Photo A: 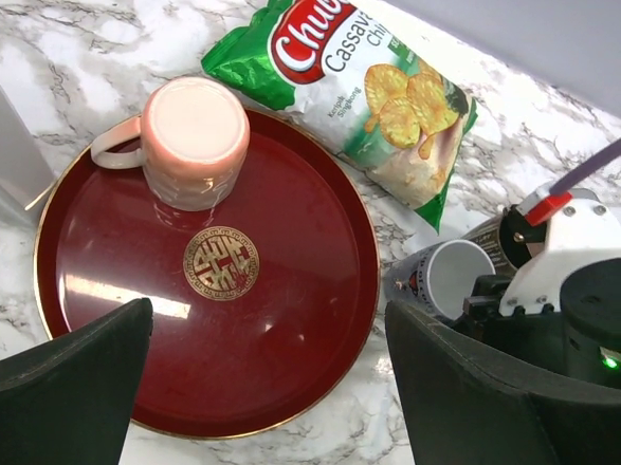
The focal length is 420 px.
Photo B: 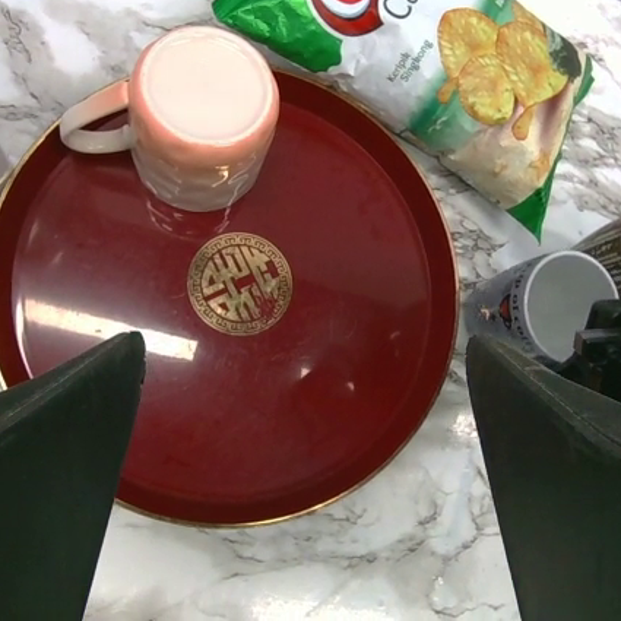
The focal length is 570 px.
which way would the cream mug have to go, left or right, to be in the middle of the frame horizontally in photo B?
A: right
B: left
A
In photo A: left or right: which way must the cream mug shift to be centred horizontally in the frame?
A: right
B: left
A
